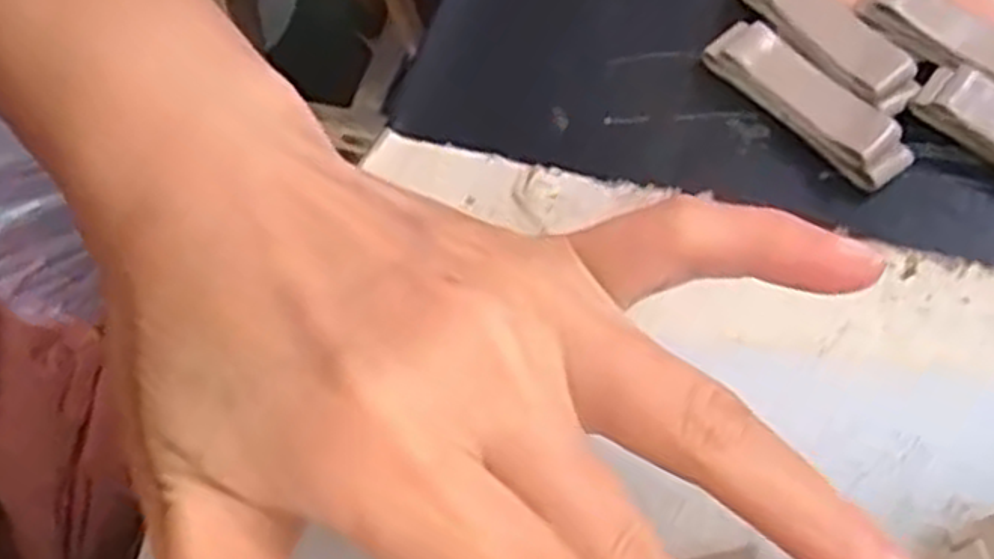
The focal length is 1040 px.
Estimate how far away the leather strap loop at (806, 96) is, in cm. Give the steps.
Edges: (723, 33), (901, 174)
Real size ≈ 6.5 cm
Size in the image = sqrt((901 - 723)^2 + (174 - 33)^2) = 227 px
Depth = focal length * real size / size in the image = 1040 * 6.5 / 227 = 29.8 cm
